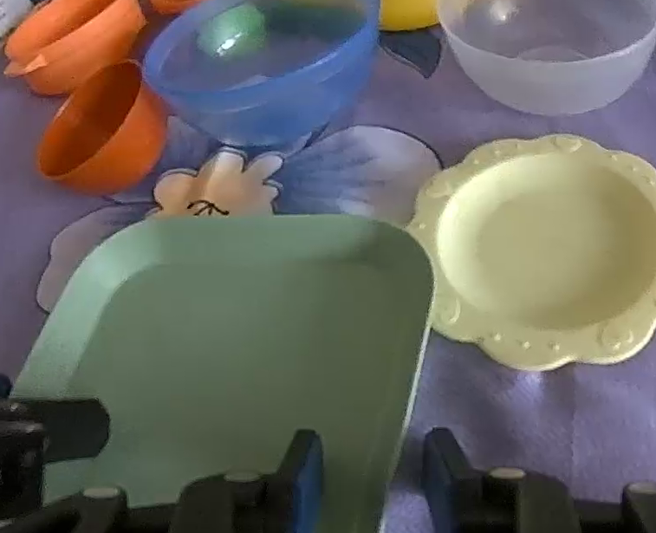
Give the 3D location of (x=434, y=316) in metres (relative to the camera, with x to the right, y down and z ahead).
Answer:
(0.032, 0.015, 0.189)

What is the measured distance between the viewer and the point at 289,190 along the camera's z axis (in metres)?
0.25

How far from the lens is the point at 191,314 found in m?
0.20

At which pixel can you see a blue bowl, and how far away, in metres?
(261, 57), 0.306 metres

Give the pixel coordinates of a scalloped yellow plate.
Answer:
[556, 247]

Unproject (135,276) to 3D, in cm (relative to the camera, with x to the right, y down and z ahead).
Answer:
(-6.7, 0.3, 21.7)

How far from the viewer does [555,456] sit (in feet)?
0.53

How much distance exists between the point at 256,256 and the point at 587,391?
0.358 feet

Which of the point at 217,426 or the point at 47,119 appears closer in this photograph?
the point at 217,426

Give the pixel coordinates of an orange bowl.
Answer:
(101, 125)

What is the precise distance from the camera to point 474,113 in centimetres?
25.9

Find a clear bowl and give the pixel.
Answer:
(548,31)

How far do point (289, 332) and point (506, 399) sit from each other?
6.5 centimetres

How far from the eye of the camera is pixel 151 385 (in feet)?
0.61

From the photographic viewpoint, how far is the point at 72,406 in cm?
16.0

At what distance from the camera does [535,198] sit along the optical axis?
219mm

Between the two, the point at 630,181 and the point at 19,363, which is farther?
the point at 19,363

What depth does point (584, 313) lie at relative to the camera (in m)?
0.18

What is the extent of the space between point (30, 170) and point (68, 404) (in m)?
0.21

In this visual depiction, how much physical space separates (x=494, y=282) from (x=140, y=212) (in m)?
0.16
